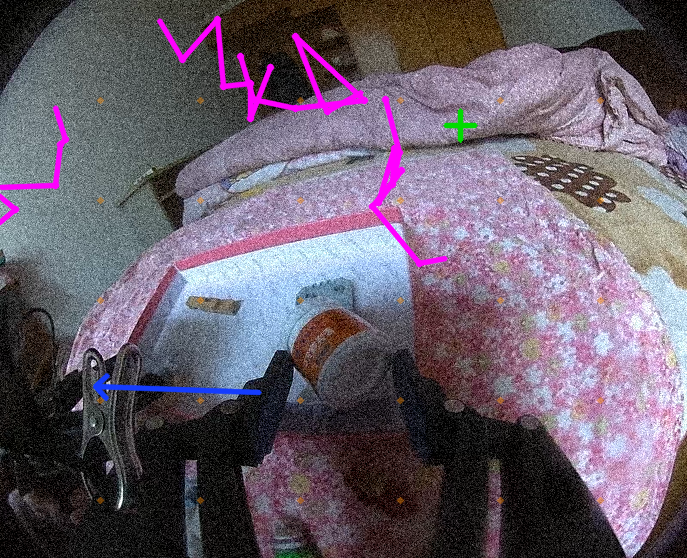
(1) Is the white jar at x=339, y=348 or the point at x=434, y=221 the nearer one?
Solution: The white jar at x=339, y=348.
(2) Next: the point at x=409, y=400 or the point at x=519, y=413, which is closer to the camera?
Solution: The point at x=409, y=400.
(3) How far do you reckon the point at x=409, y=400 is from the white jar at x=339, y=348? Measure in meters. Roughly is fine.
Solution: Approximately 0.03 metres.
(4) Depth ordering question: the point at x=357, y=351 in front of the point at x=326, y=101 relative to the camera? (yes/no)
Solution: Yes.
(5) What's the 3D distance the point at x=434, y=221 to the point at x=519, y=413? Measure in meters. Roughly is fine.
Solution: Approximately 0.17 metres.
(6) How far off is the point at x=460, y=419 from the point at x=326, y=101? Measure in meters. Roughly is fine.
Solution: Approximately 0.85 metres.
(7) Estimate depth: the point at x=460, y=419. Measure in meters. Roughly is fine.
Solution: Approximately 0.07 metres.
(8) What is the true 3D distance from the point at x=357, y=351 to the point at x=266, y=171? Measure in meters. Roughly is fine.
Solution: Approximately 0.77 metres.
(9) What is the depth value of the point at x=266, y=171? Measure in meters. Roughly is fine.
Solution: Approximately 0.73 metres.
